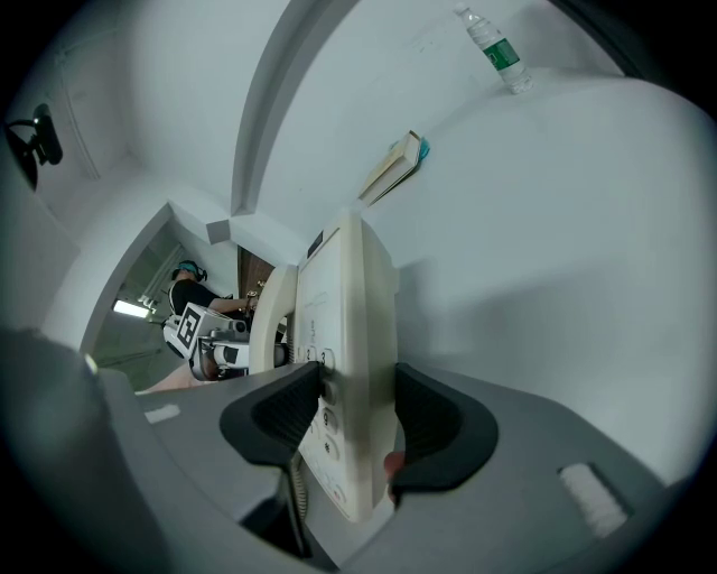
Q1. How far apart, point to point, are the surface at (282, 289) and the surface at (406, 139)?
A1. approximately 485 mm

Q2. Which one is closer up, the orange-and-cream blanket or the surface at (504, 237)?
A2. This image doesn't seem to have an orange-and-cream blanket in it.

Q3. how far the surface at (380, 431) from the surface at (223, 346)
A3. approximately 204 mm

